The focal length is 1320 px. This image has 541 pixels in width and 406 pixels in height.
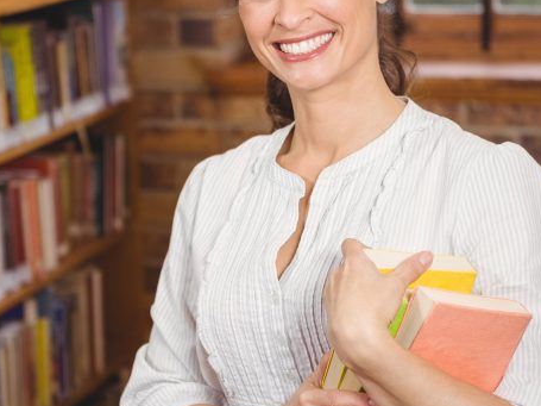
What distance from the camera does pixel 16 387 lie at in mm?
2956

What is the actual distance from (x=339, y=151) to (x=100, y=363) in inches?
74.0

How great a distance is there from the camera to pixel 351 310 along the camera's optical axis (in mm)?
1259

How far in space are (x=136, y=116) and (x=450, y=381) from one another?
7.24ft

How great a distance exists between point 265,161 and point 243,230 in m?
0.11

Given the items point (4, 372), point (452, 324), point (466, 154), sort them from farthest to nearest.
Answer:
point (4, 372)
point (466, 154)
point (452, 324)

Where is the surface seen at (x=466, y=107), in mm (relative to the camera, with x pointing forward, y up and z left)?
(3204, 229, -472)

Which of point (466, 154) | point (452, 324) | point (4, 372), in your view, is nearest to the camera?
point (452, 324)

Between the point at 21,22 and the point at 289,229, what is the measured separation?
5.50 ft

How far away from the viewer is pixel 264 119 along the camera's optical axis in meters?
3.32

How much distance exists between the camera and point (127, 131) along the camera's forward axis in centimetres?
338

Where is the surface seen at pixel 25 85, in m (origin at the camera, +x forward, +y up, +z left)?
(2.92, 0.26, 0.55)

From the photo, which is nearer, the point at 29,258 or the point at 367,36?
the point at 367,36

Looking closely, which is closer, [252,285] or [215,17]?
[252,285]

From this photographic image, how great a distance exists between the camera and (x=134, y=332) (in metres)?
3.48

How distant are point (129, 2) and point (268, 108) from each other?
1.61m

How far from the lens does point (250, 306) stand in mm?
1550

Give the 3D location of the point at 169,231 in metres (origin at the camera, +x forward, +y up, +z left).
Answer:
(3.51, -0.08, 0.27)

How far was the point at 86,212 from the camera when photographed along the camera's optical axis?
10.6ft

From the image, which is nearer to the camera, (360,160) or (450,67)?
(360,160)

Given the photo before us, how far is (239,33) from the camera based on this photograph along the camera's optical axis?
11.2 ft

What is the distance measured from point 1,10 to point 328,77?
1.25 meters

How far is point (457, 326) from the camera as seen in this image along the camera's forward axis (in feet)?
4.13
